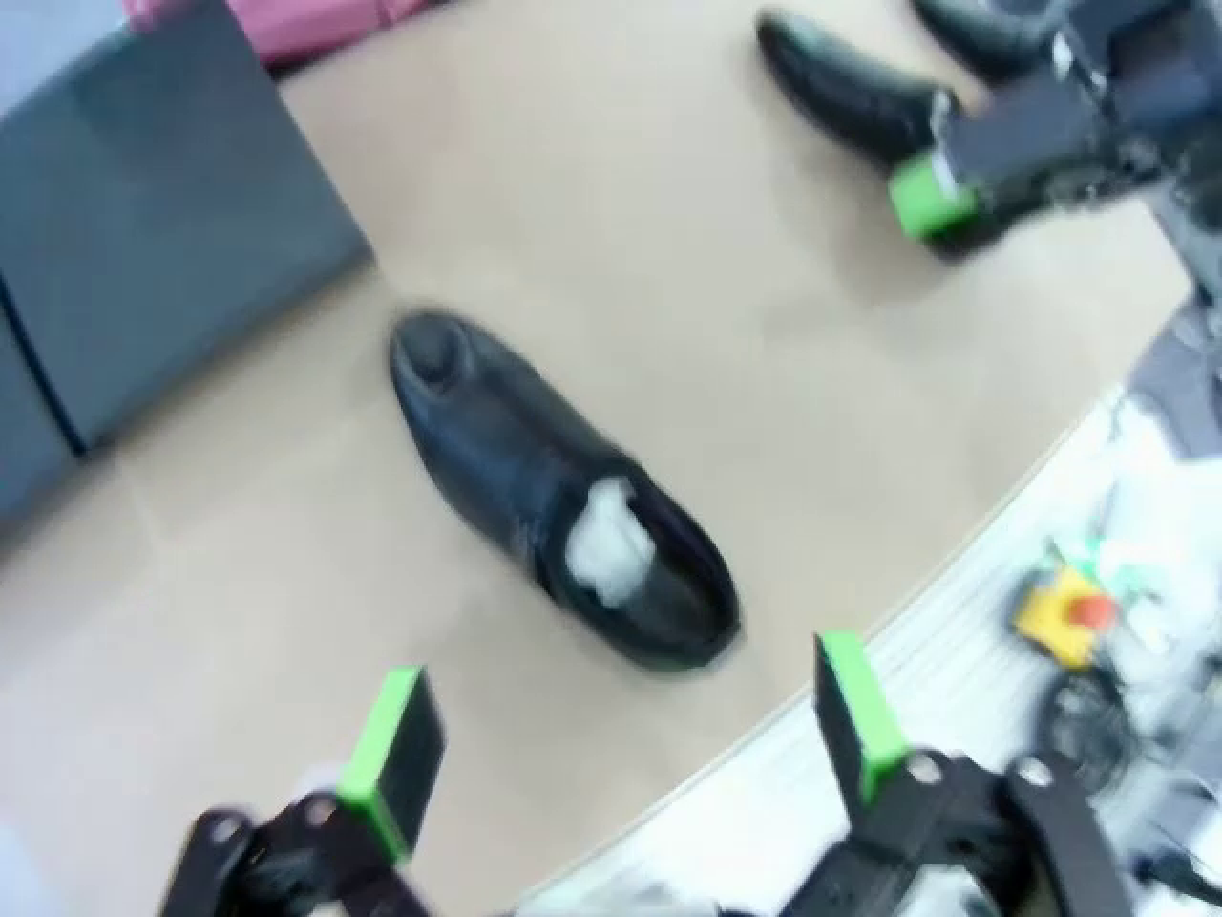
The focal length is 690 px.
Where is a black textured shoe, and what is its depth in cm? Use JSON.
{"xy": [516, 459], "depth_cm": 35.9}
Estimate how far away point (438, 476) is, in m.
0.39
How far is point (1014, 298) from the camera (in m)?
0.51
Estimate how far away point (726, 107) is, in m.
0.50
